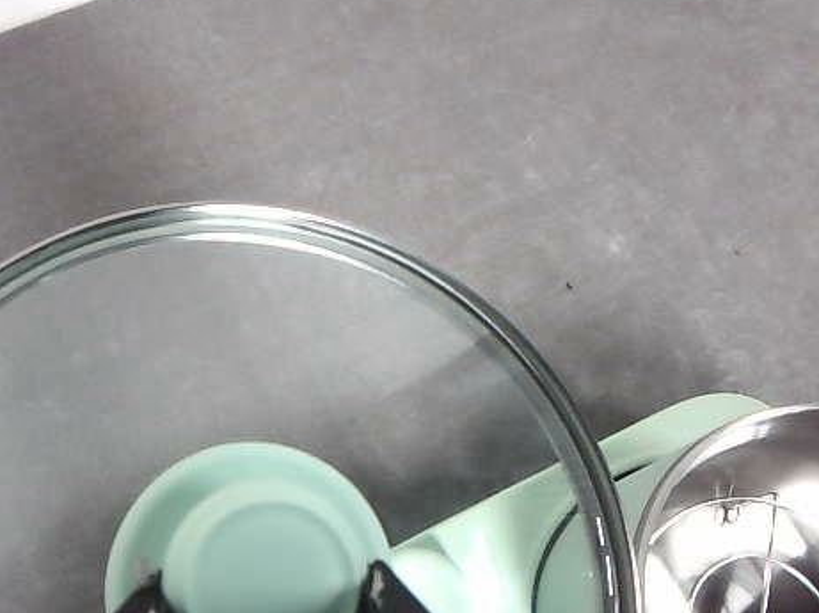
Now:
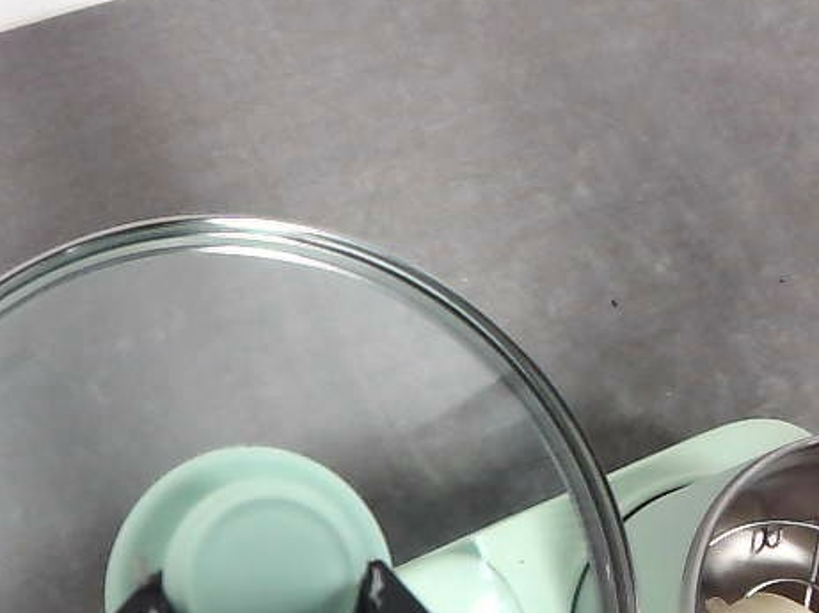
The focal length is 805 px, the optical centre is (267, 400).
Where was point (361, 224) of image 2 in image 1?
hidden
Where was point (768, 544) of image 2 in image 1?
[728, 521]
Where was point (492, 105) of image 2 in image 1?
[437, 96]
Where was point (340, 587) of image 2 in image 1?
moved
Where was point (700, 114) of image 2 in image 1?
[647, 91]
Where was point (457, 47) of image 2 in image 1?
[399, 39]
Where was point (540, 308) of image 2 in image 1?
[495, 296]
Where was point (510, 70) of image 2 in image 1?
[453, 59]
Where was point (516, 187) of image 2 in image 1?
[464, 176]
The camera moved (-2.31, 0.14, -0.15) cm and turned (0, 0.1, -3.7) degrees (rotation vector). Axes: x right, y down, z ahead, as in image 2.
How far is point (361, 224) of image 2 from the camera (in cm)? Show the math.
In image 1: hidden, so can't triangulate
Estimated depth ≈ 46.4 cm
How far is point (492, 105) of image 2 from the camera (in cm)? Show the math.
In image 1: (437, 96)
Lens distortion: small
Without the rotation = (437, 96) rotated by (0, -0.1, 3.7) degrees = (455, 108)
Parallax in x = 455 − 492 = -37 px
Pixels from centre = 455 − 267 = 188 px
Depth = (focal length × move right − pixels from centre × move ahead) ÷ parallax = (805 × (-2.31) − 188 × (-0.15)) ÷ (-37) = (-1859.55 − (-28.2)) ÷ (-37) = -1831.35 ÷ (-37) = 49.5 cm
